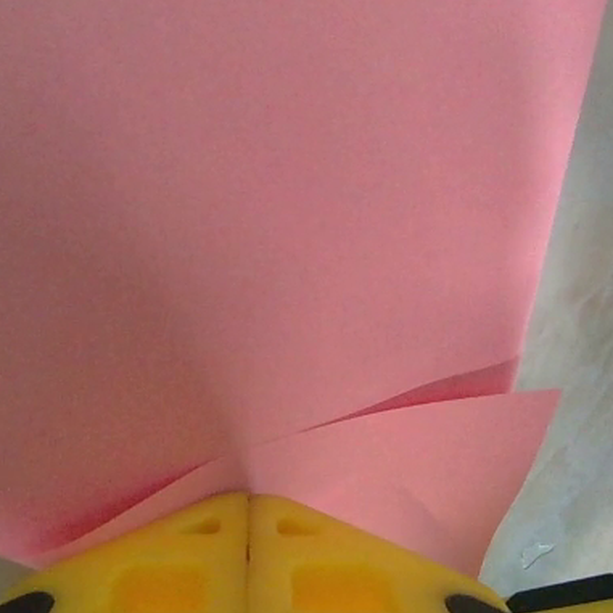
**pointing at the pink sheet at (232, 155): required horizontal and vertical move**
2 millimeters left and 54 millimeters up should do it.

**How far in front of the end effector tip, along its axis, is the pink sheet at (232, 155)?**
Around 6 millimeters to go.

